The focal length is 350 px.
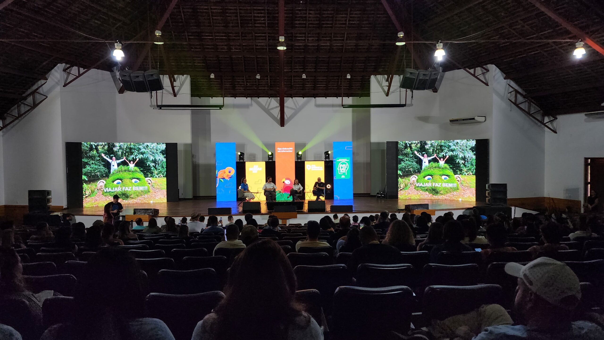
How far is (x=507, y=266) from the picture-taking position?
6.28 ft

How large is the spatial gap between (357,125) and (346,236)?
536 inches

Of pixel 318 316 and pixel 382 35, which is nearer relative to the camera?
pixel 318 316

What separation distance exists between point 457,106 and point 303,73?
22.9 ft

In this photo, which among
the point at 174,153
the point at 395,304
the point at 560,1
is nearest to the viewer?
the point at 395,304

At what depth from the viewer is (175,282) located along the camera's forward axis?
297 centimetres

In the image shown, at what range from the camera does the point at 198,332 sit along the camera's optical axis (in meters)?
1.40

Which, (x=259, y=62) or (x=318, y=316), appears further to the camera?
(x=259, y=62)

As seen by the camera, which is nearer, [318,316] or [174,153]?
[318,316]

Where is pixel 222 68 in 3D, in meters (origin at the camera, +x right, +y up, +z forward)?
(-3.54, 4.50, 15.67)

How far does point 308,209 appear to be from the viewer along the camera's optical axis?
12383mm

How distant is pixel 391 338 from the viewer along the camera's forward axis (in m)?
2.00

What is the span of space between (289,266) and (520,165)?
16438mm

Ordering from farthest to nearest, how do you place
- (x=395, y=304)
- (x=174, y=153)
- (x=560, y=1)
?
(x=174, y=153), (x=560, y=1), (x=395, y=304)

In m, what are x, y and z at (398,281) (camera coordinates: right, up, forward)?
(0.81, -0.94, 2.97)

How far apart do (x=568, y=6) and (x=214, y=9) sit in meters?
10.9

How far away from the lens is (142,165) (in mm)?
15414

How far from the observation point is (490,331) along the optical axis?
142 cm

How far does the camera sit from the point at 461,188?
15.4 metres

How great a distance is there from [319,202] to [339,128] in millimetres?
6269

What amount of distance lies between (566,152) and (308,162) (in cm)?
1082

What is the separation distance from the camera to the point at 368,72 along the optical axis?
52.6ft

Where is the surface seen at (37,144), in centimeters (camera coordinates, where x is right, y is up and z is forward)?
(-1039, 100, 1389)
